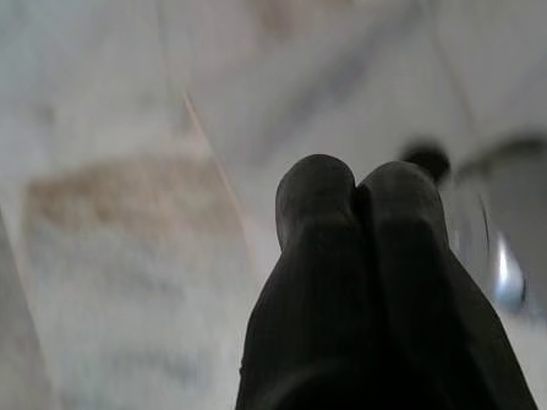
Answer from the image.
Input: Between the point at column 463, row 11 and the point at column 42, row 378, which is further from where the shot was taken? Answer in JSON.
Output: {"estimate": "point at column 42, row 378"}
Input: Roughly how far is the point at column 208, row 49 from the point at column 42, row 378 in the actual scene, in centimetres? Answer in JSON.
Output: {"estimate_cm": 50.5}
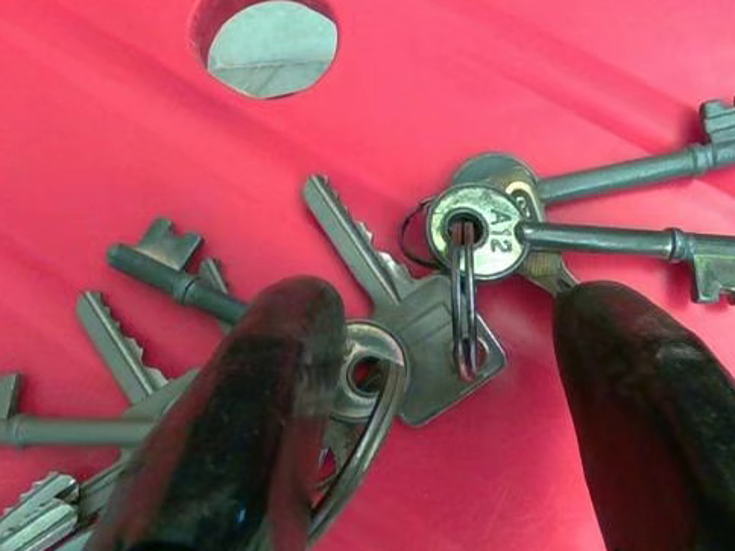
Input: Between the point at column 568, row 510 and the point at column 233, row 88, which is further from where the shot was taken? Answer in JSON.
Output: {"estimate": "point at column 233, row 88"}
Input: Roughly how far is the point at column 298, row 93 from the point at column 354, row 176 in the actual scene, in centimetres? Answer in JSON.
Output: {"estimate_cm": 2.3}
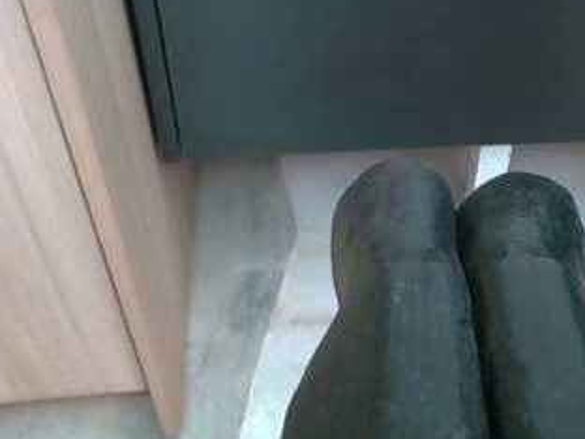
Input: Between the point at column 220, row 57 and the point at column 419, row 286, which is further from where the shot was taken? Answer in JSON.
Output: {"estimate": "point at column 220, row 57"}
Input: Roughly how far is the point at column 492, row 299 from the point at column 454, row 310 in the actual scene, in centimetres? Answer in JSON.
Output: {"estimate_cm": 0.6}
